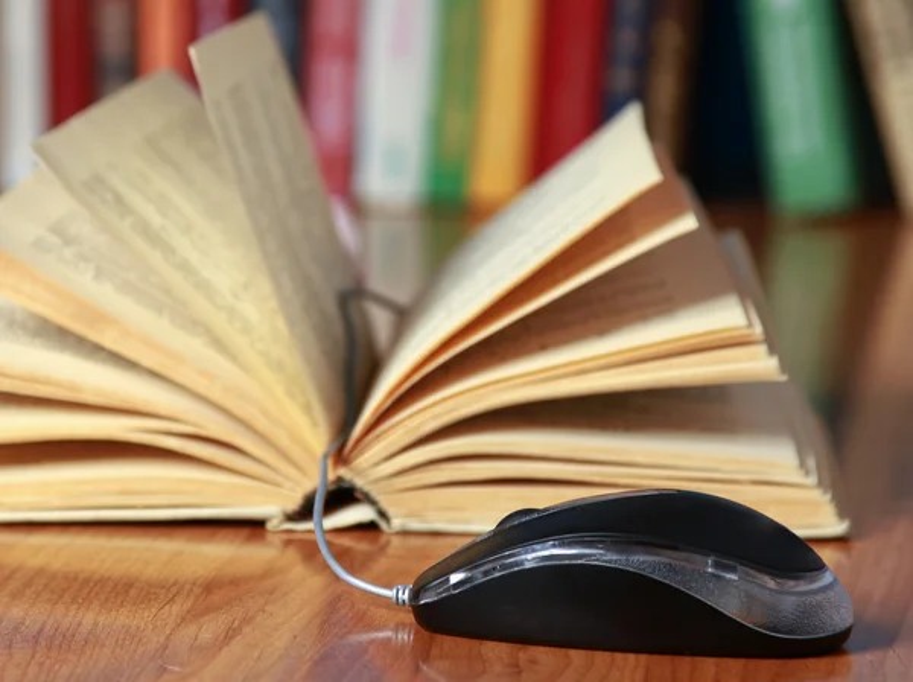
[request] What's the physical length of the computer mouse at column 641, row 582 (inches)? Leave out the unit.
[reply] 4.3
